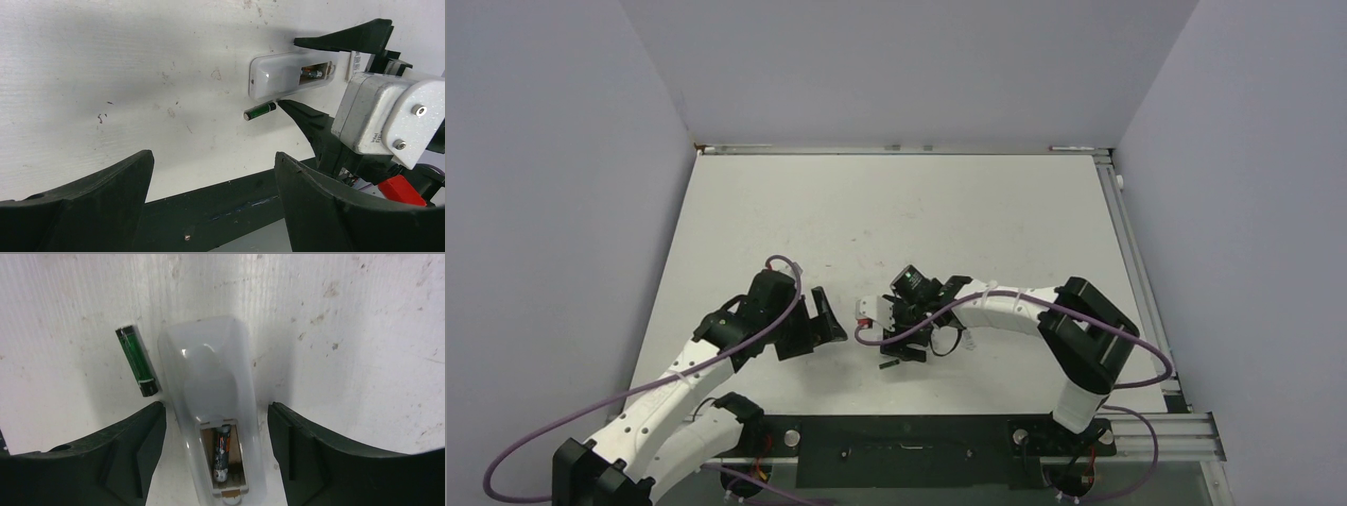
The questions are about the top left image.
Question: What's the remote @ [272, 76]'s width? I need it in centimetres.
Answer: 4.7 centimetres.

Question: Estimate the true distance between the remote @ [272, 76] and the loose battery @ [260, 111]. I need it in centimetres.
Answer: 4.8 centimetres.

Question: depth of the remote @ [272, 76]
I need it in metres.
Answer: 0.243 metres.

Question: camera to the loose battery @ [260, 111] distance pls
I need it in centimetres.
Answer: 27.3 centimetres.

